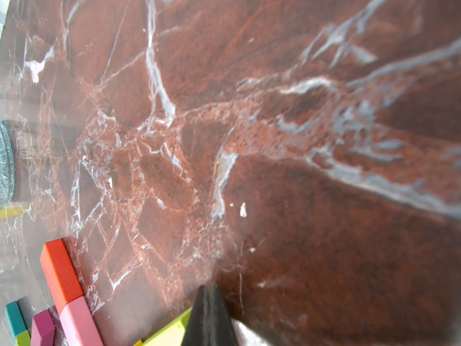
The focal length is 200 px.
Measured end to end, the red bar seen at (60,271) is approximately 2.3 inches.
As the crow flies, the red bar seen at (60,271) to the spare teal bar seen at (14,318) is 10.8 inches.
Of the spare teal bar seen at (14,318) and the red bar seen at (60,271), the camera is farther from the spare teal bar.
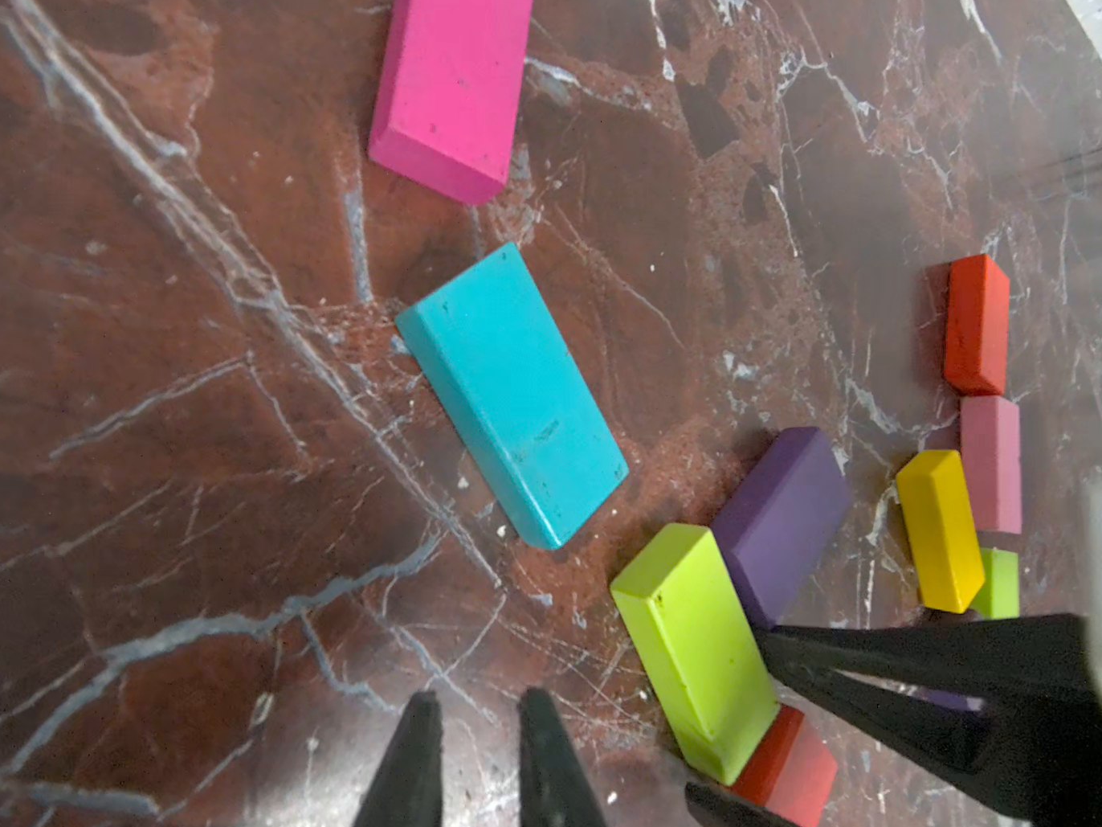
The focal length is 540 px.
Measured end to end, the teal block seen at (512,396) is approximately 2.3 inches.
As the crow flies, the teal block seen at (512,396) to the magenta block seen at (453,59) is 2.7 inches.
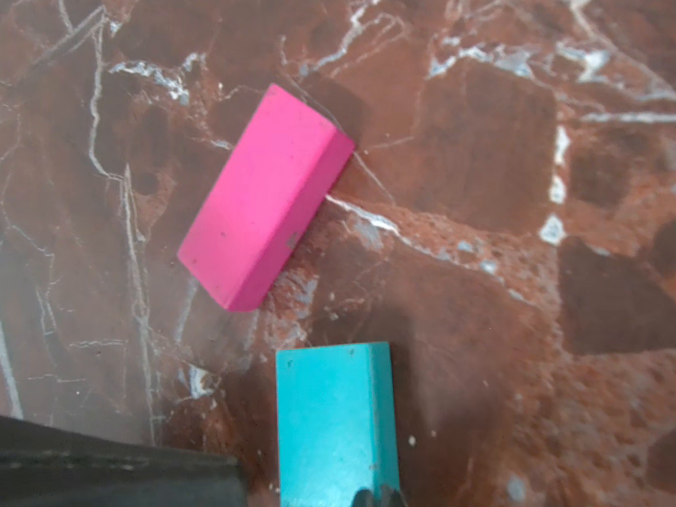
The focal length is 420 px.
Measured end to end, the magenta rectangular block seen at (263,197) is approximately 2.3 inches.
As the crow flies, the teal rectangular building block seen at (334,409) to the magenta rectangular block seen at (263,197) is 2.4 inches.
